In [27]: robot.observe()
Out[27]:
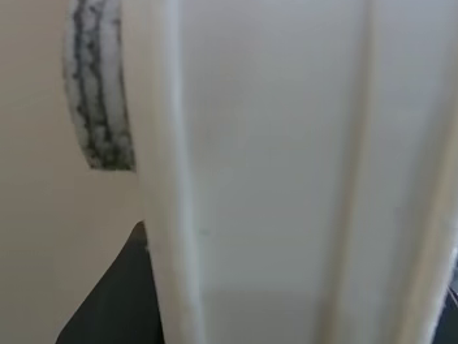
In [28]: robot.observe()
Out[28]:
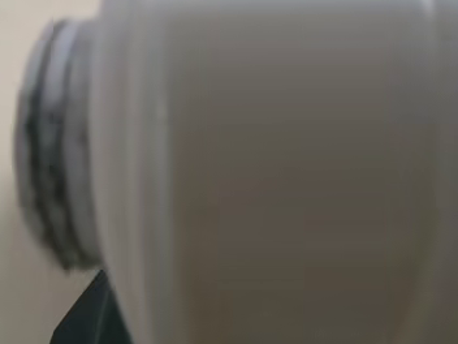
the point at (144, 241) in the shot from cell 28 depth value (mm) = 59
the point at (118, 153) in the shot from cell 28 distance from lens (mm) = 61
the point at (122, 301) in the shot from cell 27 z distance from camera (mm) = 68
